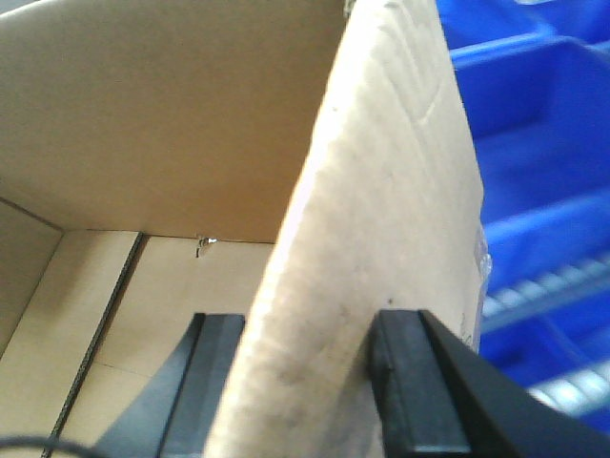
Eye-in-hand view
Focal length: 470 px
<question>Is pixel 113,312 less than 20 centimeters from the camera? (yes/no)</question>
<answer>No</answer>
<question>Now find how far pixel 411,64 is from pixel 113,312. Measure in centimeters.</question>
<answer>Estimated: 35 centimeters.</answer>
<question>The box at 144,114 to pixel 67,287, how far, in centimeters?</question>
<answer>About 23 centimeters.</answer>
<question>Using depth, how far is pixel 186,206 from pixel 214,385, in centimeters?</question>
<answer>~28 centimeters</answer>
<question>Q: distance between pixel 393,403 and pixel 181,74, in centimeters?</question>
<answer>18 centimeters</answer>
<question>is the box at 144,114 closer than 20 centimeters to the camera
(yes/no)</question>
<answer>No</answer>
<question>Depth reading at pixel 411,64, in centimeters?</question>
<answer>Somewhere near 12 centimeters.</answer>
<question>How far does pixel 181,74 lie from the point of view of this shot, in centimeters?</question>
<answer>Approximately 22 centimeters.</answer>
